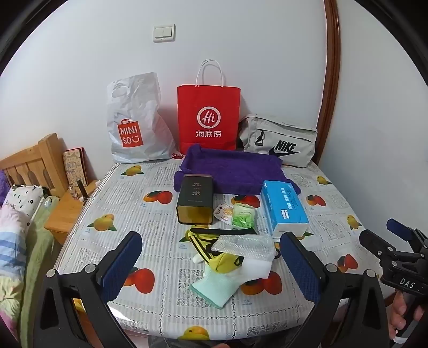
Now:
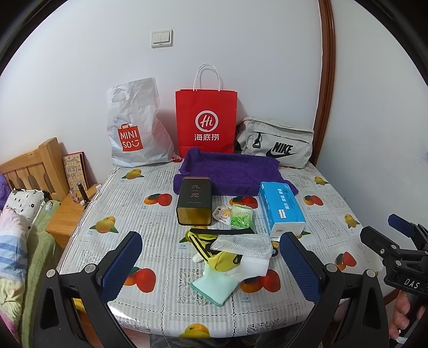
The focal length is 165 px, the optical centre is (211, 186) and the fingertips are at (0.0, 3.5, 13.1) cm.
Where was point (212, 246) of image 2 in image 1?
[213, 247]
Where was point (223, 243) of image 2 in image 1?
[225, 244]
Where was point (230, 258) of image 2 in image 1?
[231, 260]
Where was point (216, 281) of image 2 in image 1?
[216, 283]
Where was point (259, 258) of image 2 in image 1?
[262, 260]
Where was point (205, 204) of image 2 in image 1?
[206, 202]
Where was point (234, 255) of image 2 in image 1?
[236, 257]
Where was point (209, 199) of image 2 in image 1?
[211, 198]
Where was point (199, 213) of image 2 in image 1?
[200, 212]
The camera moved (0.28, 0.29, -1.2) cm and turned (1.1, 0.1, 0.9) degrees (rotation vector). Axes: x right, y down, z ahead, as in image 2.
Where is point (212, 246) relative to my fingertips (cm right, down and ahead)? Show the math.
In image 1: (213, 247)
Lens distortion: small
With the camera's turn undone = (213, 247) rotated by (-1.1, -0.1, -0.9) degrees = (214, 251)
Parallax in y = 251 − 246 = 5 px, too small to triangulate
Depth ≈ 27.7 cm
Right of the camera ≈ 0.3 cm
Down from the camera ≈ 10.7 cm
From the fingertips = (right, down, depth) − fingertips = (0.3, 10.7, 27.7) − (0.0, 3.5, 13.1) = (0.3, 7.2, 14.6) cm
Between the fingers? no
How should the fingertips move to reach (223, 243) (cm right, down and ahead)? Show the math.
In image 1: (225, 244)
Lens distortion: small
With the camera's turn undone = (225, 244) rotated by (-1.1, -0.1, -0.9) degrees = (226, 247)
Parallax in y = 247 − 243 = 4 px, too small to triangulate
Depth ≈ 28.5 cm
Right of the camera ≈ 2.2 cm
Down from the camera ≈ 10.4 cm
From the fingertips = (right, down, depth) − fingertips = (2.2, 10.4, 28.5) − (0.0, 3.5, 13.1) = (2.2, 6.9, 15.4) cm
Between the fingers? no
